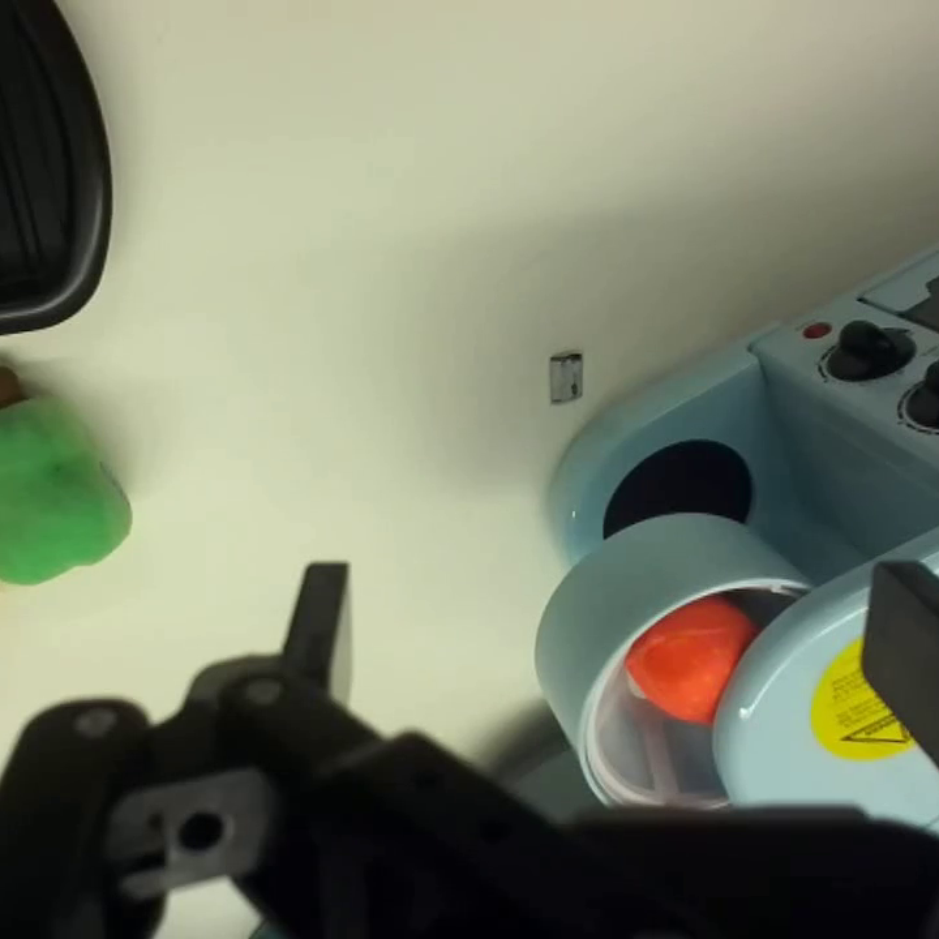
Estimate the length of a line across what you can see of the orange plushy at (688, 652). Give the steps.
Actual size ≈ 3.5 cm
Opposite edges: (645, 631), (732, 674)
Size in the image = √((732 − 645)² + (674 − 631)²) = 97 px
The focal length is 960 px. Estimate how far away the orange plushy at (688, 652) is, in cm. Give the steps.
Distance from the camera = focal length × actual size / size in the image = 960 × 3.5 / 97 = 34.6 cm
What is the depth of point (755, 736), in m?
0.350
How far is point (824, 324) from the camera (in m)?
0.470
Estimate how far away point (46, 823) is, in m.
0.093
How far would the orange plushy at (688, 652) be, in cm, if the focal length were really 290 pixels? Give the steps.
Distance from the camera = focal length × actual size / size in the image = 290 × 3.5 / 97 = 10.5 cm
